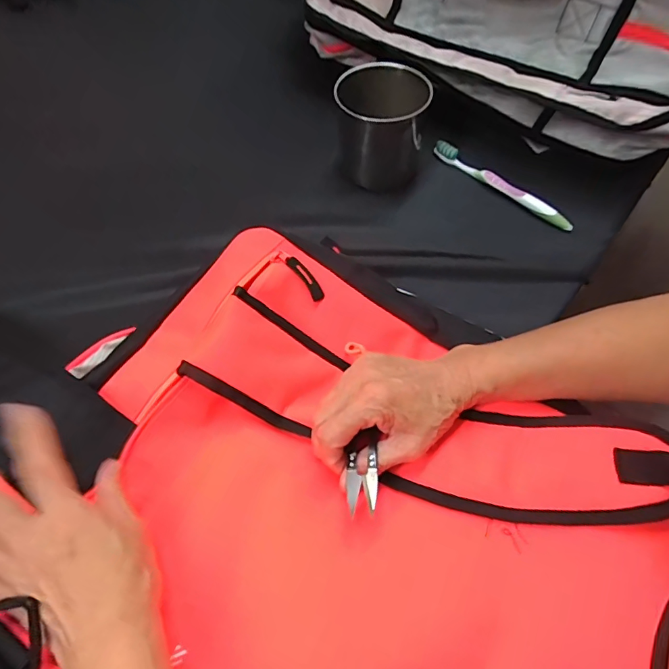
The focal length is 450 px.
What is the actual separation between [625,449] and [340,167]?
41.5cm

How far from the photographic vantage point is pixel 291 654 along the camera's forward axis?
0.934ft

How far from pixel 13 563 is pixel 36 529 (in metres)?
0.021

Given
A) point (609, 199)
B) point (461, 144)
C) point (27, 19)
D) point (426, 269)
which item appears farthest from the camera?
point (27, 19)

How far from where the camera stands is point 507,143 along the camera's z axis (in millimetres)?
572

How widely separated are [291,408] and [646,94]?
1.578ft

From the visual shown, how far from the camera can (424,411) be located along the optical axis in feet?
1.069

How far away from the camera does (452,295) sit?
1.514ft

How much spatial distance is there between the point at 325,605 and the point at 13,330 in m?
0.376

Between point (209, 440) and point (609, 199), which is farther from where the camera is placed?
point (609, 199)

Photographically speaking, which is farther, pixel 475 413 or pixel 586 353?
pixel 475 413

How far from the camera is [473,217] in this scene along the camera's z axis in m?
0.505

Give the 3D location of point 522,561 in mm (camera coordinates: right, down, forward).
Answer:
(131, 159, 313)

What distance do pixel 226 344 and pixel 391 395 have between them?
13.6cm

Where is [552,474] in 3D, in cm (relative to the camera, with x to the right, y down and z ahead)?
(16.0, 10.2, 32.8)

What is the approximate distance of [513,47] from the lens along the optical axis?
1.667 feet

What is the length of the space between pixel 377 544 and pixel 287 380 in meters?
0.142

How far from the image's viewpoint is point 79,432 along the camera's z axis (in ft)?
1.130

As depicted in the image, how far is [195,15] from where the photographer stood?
87.1cm

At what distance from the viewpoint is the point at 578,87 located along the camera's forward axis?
473mm

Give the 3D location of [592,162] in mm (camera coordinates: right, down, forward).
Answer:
(299, -199, 518)

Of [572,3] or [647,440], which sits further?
[572,3]

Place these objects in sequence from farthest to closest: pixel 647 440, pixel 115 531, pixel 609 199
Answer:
pixel 609 199 > pixel 647 440 > pixel 115 531
